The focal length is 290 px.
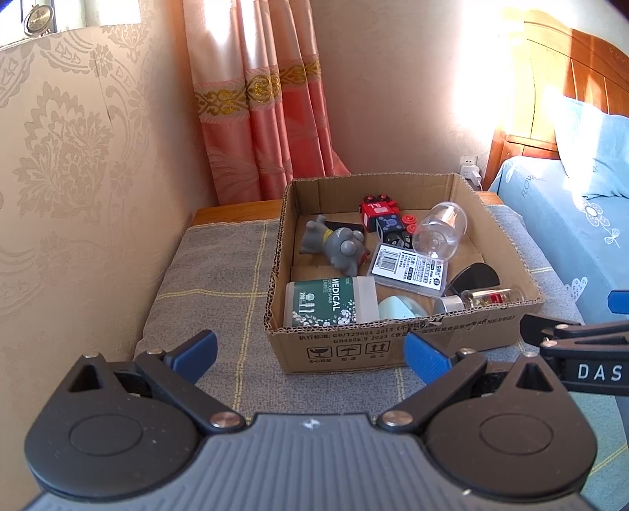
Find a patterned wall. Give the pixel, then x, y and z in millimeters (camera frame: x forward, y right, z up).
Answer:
(79, 177), at (224, -241, 89)

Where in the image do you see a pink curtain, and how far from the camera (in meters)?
[267,118], 0.477 meters

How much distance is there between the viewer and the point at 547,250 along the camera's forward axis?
652 mm

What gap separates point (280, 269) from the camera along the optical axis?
276mm

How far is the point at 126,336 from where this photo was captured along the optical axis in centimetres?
29.9

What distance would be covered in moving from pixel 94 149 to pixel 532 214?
1.061 m

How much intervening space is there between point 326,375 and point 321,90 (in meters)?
0.700

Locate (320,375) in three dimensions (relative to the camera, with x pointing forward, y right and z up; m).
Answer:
(0.265, 0.010, -0.107)

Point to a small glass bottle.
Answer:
(488, 297)

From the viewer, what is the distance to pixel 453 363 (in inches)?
3.55

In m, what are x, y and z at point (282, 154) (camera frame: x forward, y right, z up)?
(0.562, -0.057, 0.220)

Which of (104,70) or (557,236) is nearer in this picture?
(104,70)

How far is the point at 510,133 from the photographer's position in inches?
31.60

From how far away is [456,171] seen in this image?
3.698 ft

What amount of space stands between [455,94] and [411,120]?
221mm

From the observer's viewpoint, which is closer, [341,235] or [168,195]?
[341,235]

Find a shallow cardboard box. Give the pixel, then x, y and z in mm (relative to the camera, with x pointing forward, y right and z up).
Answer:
(393, 346), at (231, 69, -70)

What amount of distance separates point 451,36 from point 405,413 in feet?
3.958

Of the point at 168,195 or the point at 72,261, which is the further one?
the point at 168,195

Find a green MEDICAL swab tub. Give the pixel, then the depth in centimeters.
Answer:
[326, 303], 25.5 centimeters

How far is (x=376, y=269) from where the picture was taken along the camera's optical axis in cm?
31.6

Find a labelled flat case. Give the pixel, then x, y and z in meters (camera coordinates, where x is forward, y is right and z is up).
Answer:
[409, 267], at (0.312, 0.109, -0.005)

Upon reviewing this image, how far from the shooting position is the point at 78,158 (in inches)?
8.60
